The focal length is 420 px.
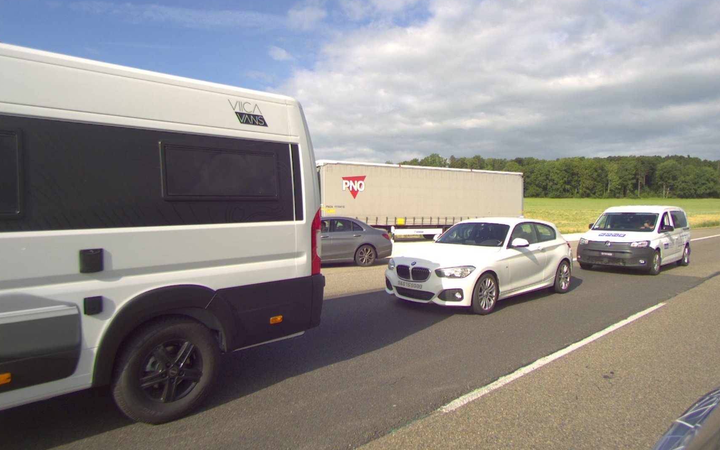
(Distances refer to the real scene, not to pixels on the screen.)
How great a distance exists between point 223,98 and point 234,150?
0.41m

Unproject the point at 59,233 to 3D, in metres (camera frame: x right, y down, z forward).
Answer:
(-1.83, 0.05, 2.53)

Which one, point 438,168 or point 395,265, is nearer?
point 395,265

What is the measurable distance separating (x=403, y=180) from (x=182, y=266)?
19.9 metres

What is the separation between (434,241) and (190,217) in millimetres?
5203

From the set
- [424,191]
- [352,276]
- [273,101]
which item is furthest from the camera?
[424,191]

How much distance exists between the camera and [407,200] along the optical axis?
22.5 m

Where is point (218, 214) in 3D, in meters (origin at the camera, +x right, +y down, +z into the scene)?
(-1.07, -0.07, 3.16)

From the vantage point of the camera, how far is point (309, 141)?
381 cm

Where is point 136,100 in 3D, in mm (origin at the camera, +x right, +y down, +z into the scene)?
(-1567, -837, 2876)

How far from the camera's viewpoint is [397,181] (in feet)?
72.9

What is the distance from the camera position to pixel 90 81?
2.70m

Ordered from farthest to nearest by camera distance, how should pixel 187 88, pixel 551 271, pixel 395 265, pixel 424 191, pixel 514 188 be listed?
pixel 514 188 > pixel 424 191 > pixel 551 271 > pixel 395 265 > pixel 187 88

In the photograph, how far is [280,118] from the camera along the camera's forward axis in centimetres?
362

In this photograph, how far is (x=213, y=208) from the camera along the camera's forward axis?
10.3ft

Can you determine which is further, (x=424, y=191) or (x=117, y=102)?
(x=424, y=191)

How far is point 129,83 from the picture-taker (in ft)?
9.37

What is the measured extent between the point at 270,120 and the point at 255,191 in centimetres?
59

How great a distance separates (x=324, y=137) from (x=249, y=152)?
0.71 metres

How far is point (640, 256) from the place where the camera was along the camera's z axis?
1030 centimetres

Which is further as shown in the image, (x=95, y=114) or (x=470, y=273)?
(x=470, y=273)

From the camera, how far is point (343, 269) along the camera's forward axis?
36.9 feet

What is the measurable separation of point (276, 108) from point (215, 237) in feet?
3.98
